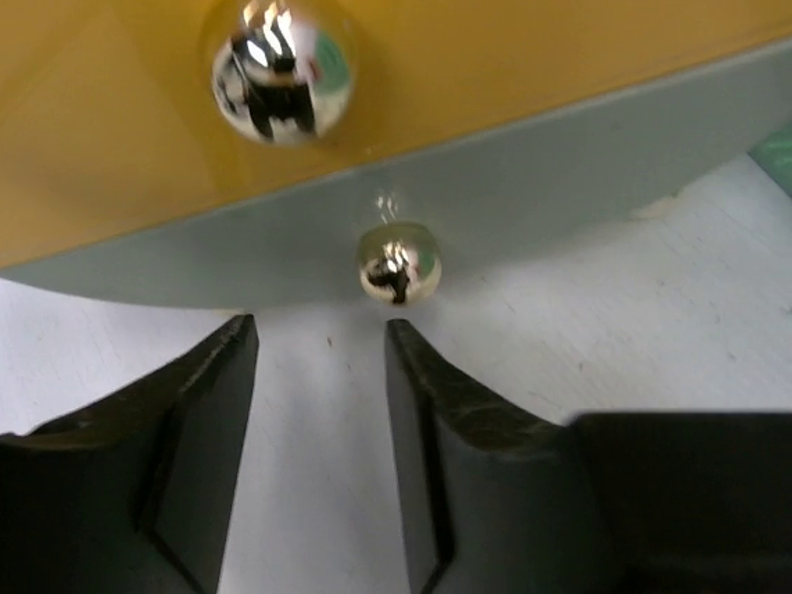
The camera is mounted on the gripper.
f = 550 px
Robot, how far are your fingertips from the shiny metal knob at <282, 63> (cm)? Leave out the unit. 8.5
